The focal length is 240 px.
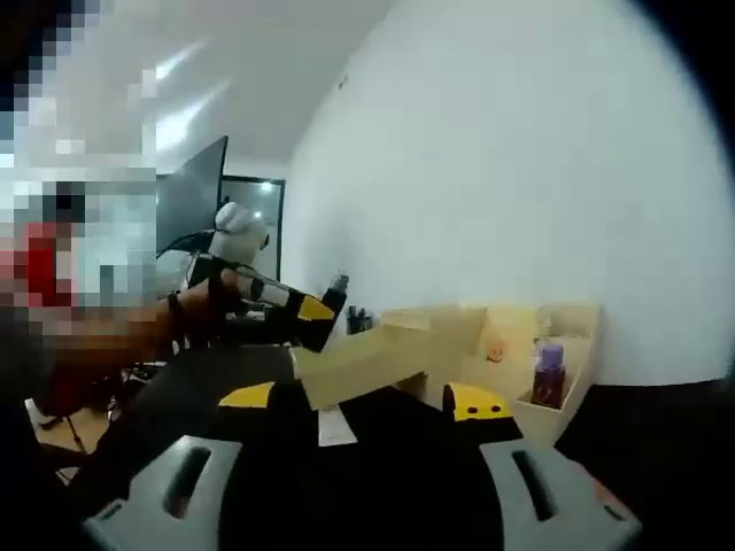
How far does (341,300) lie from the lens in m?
0.326

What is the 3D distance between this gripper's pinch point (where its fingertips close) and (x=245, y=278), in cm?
20.5

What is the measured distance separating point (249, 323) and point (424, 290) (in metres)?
1.085

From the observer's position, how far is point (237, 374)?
0.447 metres

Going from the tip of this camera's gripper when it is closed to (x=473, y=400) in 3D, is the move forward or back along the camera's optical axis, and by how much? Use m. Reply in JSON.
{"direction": "back", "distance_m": 0.044}

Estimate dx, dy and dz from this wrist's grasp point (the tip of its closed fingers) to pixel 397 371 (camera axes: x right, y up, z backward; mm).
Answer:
(35, -82, -193)

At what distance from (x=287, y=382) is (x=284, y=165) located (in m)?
2.600

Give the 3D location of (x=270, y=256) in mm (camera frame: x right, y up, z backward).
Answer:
(-1032, 194, -2505)

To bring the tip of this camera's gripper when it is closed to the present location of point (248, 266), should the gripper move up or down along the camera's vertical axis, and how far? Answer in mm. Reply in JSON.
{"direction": "up", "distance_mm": 64}

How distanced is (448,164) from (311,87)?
58.99 inches

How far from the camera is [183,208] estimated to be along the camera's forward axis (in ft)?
2.340

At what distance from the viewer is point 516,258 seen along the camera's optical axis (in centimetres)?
41.2

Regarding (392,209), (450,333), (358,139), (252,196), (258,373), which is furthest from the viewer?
(252,196)

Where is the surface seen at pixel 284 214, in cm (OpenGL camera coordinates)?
(-88.5, 66.2, -250.0)

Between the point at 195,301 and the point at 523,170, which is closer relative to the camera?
the point at 195,301

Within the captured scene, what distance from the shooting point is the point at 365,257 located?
93.7 centimetres

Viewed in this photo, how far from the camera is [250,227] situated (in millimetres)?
264

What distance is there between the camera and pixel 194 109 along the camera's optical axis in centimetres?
126.4

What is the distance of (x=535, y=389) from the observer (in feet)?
0.670

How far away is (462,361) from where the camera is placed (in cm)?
36.4

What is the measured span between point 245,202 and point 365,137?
200.6cm

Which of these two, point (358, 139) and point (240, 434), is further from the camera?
point (358, 139)

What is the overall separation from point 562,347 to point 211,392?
52.9 centimetres

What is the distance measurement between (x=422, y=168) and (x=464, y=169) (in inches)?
6.51

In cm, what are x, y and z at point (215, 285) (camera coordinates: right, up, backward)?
(-18.0, -1.3, -25.3)

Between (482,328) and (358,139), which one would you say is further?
(358,139)

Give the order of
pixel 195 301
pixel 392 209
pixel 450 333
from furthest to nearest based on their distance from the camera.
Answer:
1. pixel 392 209
2. pixel 450 333
3. pixel 195 301
